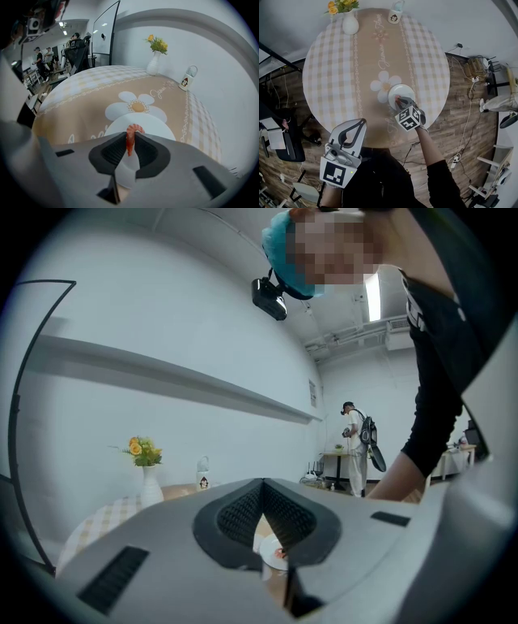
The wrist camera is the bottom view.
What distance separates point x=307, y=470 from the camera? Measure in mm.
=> 2185 mm.
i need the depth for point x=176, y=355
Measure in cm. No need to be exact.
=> 60 cm.
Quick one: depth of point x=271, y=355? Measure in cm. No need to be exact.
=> 138 cm.
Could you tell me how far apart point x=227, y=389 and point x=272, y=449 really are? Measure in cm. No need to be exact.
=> 87 cm.
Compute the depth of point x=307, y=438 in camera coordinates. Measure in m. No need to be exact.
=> 2.24 m.
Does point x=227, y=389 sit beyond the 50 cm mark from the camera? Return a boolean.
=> True
